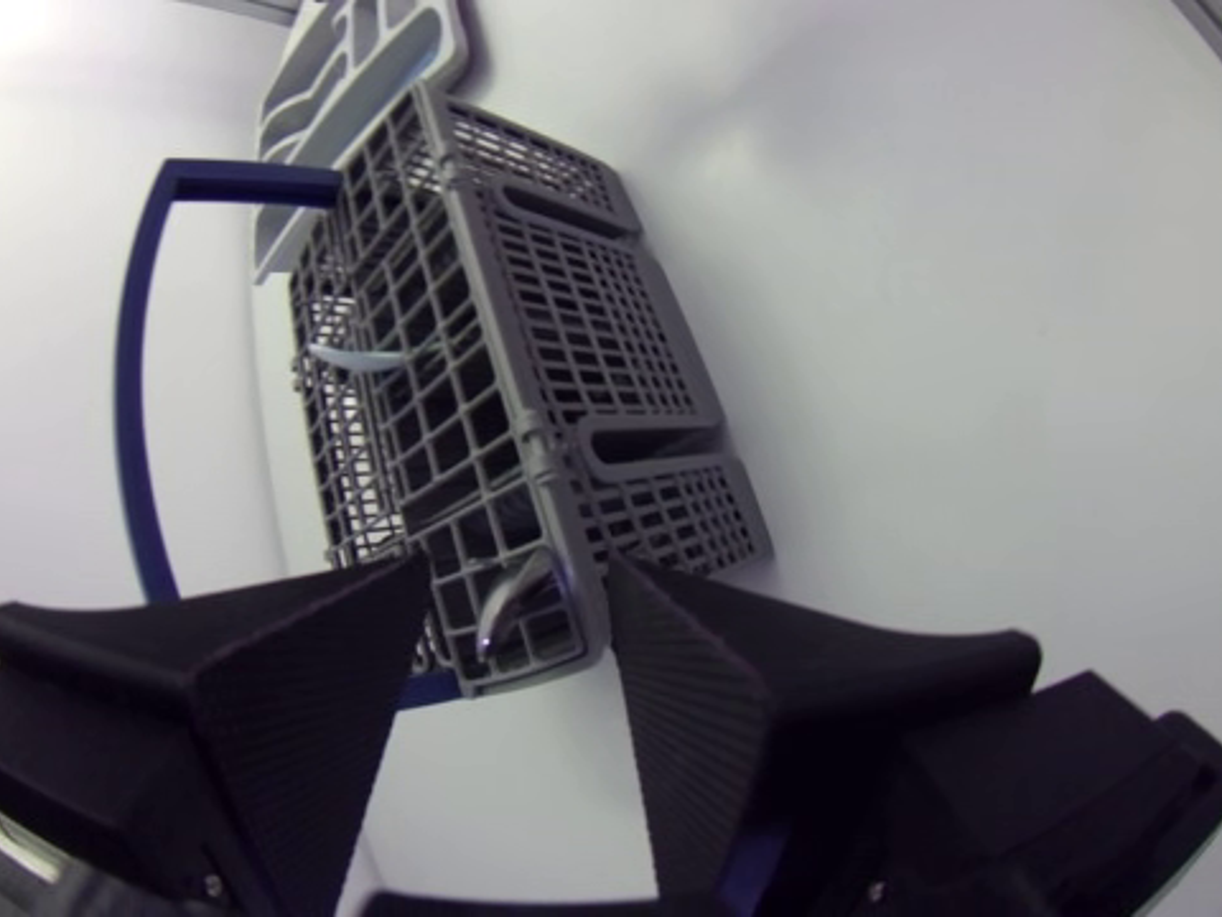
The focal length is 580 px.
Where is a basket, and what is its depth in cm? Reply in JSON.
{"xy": [525, 441], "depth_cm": 15.1}
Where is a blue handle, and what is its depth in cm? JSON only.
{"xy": [197, 179], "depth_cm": 18.9}
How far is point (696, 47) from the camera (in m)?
0.24
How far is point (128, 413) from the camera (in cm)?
13.8
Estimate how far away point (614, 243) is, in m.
0.23
